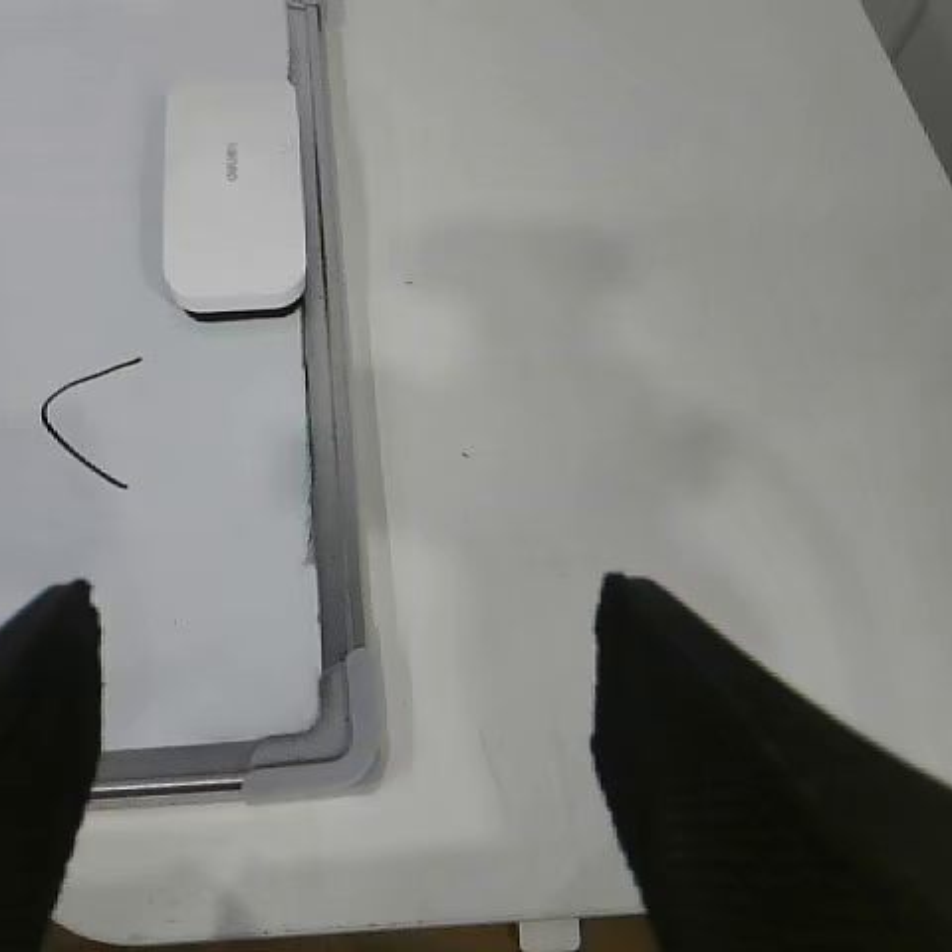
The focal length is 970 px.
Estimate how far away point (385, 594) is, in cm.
38.0
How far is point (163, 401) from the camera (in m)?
0.411
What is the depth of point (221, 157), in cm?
44.0
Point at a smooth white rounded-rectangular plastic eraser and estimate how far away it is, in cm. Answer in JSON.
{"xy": [233, 133], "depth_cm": 44.8}
